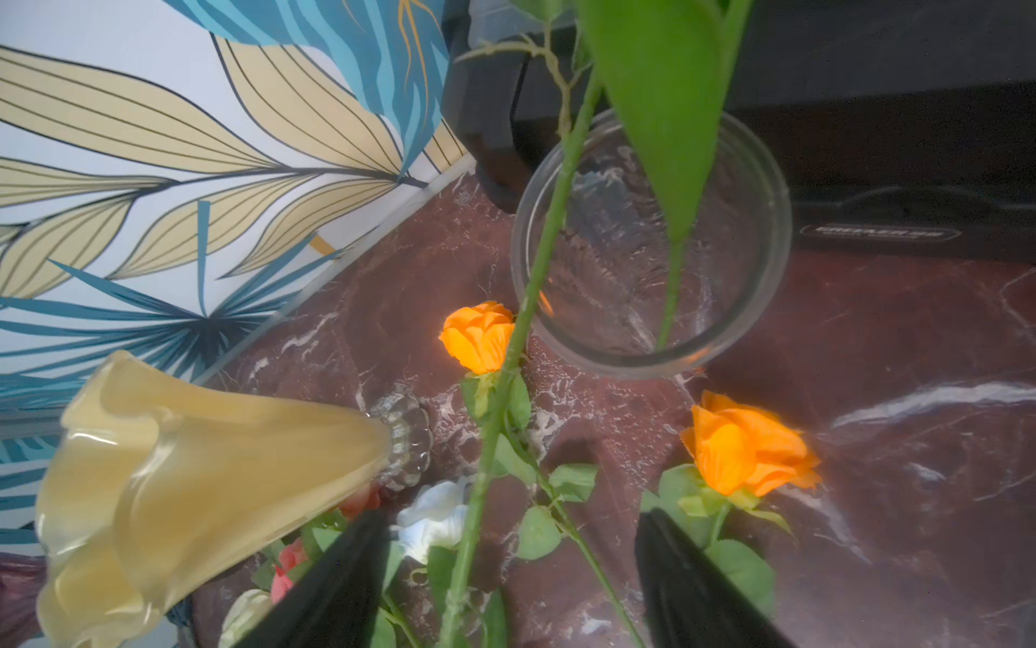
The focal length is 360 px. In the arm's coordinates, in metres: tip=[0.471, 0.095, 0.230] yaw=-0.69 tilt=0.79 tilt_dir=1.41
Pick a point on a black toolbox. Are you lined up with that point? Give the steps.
Black toolbox: pixel (895, 111)
Where the gripper would land if lowered straight down: (638, 441)
Error right in the picture ≈ 0.107 m
Error up in the picture ≈ 0.112 m
Picture right, in the arm's axes = (cos(yaw), sin(yaw)) = (cos(-0.69), sin(-0.69)) = (0.771, -0.637)
Picture up, in the arm's axes = (-sin(yaw), cos(yaw)) = (0.637, 0.771)
Move = error right * picture right + error up * picture up = 0.107 * (0.771, -0.637) + 0.112 * (0.637, 0.771) = (0.154, 0.018) m
Goal = tip + move = (0.471, 0.095) + (0.154, 0.018) = (0.625, 0.113) m
Distance to move = sqrt(0.154^2 + 0.018^2) = 0.155 m
Lined up (within 0.02 m)? 0.155 >= 0.02, so no
